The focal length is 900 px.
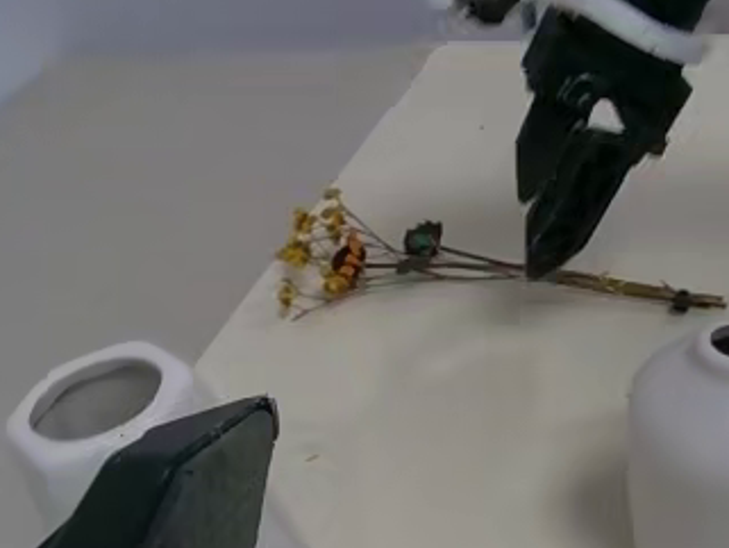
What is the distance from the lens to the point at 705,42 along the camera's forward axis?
0.355 m

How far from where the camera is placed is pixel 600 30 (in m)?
0.352

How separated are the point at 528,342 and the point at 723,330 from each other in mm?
170

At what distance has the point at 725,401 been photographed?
0.236 metres

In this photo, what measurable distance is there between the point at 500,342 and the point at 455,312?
3.7 cm

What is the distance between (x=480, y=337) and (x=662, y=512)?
185 millimetres

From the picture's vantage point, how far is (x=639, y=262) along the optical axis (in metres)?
0.456

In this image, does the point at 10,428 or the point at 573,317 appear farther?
the point at 573,317

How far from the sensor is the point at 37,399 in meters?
0.215

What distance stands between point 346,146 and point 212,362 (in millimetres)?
245

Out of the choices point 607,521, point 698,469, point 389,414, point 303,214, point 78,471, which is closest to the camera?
point 78,471

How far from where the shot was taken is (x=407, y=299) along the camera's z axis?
0.472m

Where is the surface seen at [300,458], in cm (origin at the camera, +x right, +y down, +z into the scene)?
(-2.7, 8.0, 38.5)

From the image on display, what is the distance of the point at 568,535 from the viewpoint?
315 millimetres

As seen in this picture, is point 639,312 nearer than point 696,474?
No

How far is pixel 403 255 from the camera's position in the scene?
1.656ft

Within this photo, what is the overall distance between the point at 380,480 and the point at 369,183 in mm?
273

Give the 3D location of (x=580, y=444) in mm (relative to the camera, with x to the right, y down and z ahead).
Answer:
(88, 70, 354)

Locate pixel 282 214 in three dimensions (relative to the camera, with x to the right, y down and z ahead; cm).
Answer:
(-5.0, -3.6, 58.1)

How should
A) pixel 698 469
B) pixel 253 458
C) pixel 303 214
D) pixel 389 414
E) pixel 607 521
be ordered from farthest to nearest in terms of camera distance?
pixel 303 214
pixel 389 414
pixel 607 521
pixel 698 469
pixel 253 458

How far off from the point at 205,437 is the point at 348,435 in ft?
1.016

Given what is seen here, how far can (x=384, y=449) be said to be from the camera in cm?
37.8

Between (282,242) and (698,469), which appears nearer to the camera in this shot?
(698,469)
